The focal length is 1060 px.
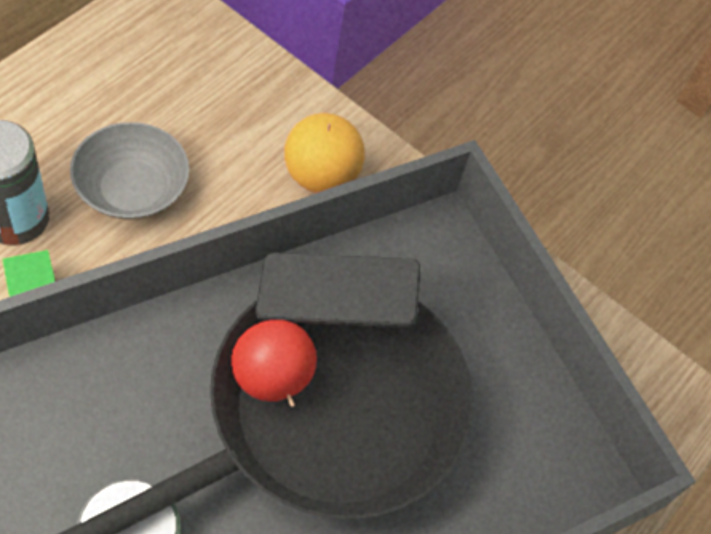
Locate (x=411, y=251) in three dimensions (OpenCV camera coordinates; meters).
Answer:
(0.058, -0.016, 1.097)

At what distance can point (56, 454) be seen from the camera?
0.94 meters

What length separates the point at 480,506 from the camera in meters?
0.97

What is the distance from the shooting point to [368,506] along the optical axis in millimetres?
931

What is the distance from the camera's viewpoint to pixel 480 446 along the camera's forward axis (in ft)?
3.27

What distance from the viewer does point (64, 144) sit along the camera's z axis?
1.11 metres

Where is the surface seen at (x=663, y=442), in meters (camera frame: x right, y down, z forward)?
(0.276, 0.157, 0.943)

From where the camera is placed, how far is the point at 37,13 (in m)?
1.37

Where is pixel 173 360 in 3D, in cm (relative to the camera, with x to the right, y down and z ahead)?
(-17.2, 8.8, 100.2)

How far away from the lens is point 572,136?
7.655ft

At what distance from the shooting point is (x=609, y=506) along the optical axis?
0.98m

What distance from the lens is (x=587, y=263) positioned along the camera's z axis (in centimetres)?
216.8
